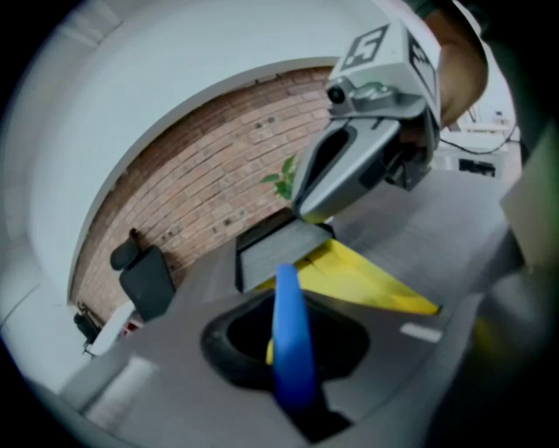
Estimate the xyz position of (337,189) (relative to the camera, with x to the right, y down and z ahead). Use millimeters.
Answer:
(36, -22, 80)

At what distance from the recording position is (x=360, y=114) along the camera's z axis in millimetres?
80

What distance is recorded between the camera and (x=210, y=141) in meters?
0.519

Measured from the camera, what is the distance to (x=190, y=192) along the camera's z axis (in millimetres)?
573

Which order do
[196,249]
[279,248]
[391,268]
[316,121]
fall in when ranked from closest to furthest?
[391,268]
[279,248]
[316,121]
[196,249]

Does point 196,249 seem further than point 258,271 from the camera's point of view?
Yes

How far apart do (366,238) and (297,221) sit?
0.556ft

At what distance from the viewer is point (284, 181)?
14.25 inches

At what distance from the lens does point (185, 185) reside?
21.92 inches

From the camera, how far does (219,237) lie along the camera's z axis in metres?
0.673

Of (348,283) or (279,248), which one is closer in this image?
(348,283)

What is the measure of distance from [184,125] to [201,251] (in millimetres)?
665

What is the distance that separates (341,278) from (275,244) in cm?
15.3

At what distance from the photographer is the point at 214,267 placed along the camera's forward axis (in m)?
0.479

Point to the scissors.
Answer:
(290,337)

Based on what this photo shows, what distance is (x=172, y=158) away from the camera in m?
0.499

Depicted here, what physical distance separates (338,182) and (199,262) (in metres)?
0.734

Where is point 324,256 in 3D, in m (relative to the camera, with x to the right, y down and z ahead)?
(0.092, 0.069, 0.266)
